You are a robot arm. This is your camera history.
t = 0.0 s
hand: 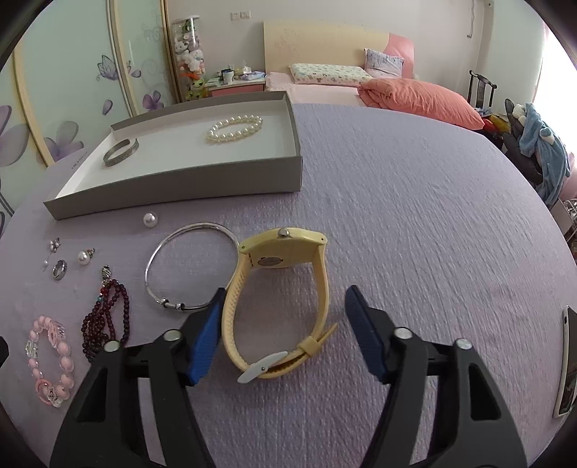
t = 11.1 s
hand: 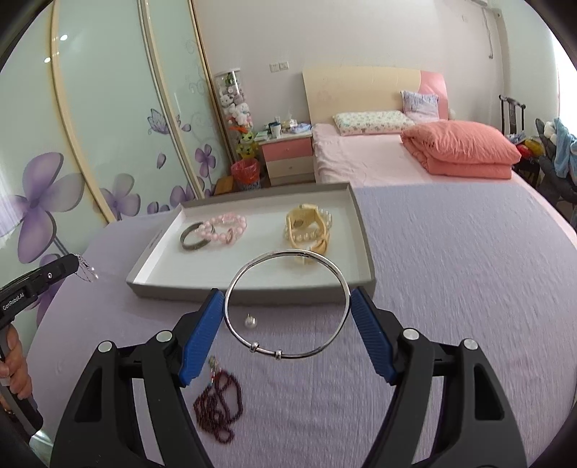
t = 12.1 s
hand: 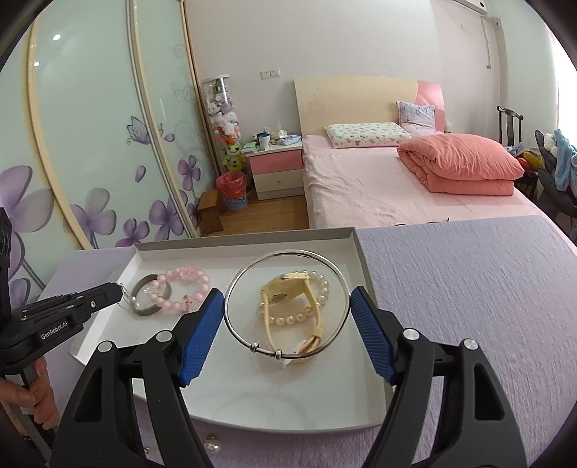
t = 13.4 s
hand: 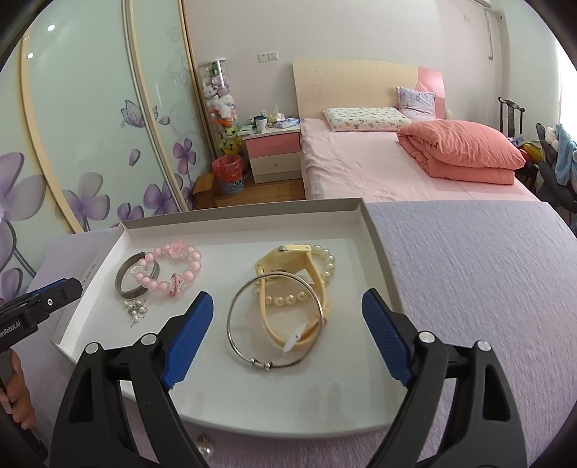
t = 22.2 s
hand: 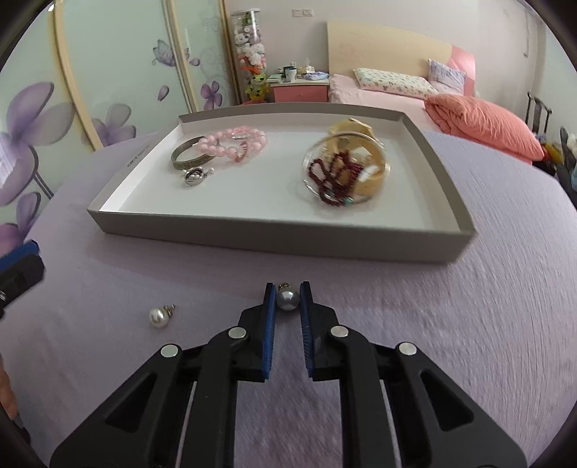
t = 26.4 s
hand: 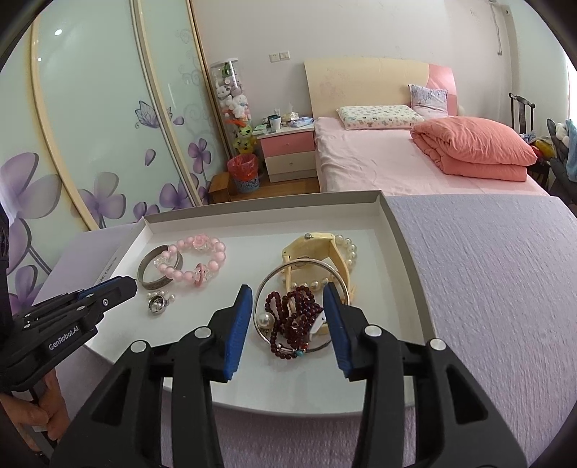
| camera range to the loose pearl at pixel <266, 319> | 6.2 inches |
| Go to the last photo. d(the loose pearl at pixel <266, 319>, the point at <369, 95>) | 81.2 inches |
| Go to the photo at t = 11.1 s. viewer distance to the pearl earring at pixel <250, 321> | 8.4 inches |
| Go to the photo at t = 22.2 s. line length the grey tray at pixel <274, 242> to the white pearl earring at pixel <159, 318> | 3.5 inches |
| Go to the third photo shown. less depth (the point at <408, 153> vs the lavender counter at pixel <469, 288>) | the lavender counter at pixel <469, 288> |
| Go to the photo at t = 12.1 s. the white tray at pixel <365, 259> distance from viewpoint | 8.2 inches |
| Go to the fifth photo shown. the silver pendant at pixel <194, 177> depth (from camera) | 8.2 inches |
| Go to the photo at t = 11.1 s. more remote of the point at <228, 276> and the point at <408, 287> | the point at <228, 276> |
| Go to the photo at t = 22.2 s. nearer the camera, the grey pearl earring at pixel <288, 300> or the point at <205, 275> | the grey pearl earring at pixel <288, 300> |
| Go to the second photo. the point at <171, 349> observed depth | 2.5 inches |
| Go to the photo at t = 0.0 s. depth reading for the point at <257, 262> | 4.8 inches |
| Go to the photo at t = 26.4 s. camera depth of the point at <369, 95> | 62.8 inches |
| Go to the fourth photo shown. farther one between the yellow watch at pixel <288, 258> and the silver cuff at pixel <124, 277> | the silver cuff |
